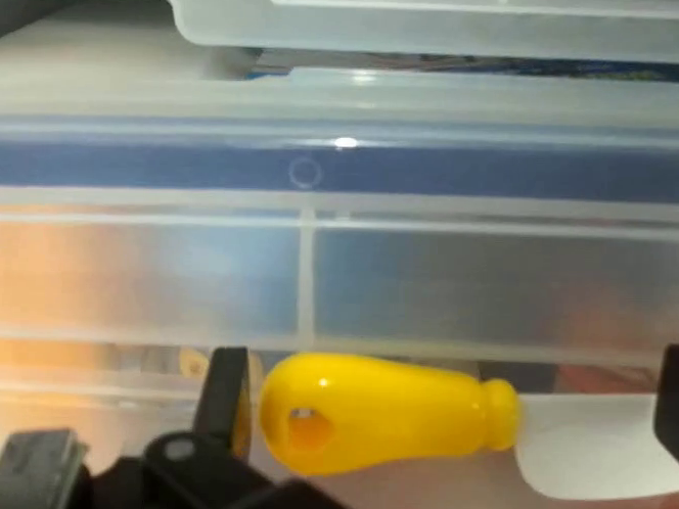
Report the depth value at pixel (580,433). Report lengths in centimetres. Approx. 17.2 centimetres.
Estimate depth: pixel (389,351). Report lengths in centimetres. Approx. 16.3 centimetres.
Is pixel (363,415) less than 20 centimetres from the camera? Yes.
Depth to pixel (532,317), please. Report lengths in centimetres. Approx. 15.8 centimetres.
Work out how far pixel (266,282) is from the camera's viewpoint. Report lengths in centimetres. Approx. 15.6 centimetres.
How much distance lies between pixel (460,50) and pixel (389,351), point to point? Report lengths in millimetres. Approx. 81 millimetres.
